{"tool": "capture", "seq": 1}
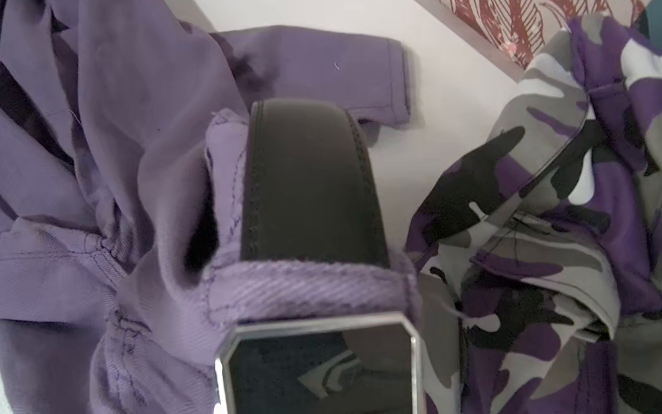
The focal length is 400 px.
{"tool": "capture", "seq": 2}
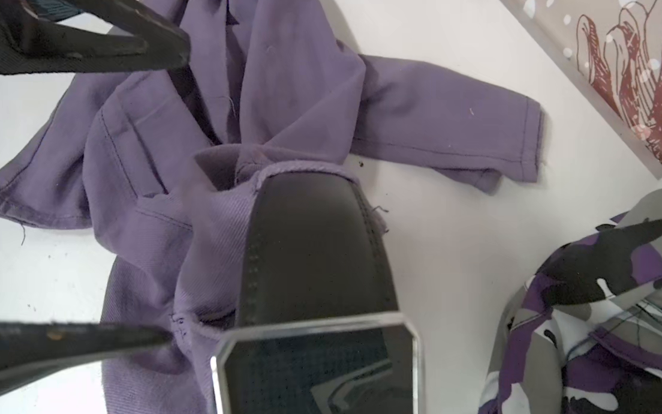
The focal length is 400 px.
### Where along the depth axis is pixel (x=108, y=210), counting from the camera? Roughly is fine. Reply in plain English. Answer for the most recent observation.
Maybe 35 cm.

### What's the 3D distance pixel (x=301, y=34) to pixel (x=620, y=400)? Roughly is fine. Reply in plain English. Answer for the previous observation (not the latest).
They're about 39 cm apart.

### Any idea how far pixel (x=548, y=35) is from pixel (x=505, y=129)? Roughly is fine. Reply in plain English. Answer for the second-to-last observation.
20 cm or so.

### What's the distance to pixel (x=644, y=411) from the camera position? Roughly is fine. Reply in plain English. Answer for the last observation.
I'd say 23 cm.

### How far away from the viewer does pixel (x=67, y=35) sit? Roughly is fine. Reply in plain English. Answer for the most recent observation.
It's about 16 cm away.

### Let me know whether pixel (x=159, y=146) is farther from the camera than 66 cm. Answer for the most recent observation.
no

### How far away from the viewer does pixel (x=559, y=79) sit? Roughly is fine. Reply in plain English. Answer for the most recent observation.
47 cm.

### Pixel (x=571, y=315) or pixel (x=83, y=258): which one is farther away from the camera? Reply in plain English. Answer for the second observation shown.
Pixel (x=83, y=258) lies farther out.

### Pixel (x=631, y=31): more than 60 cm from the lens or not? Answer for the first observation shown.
no

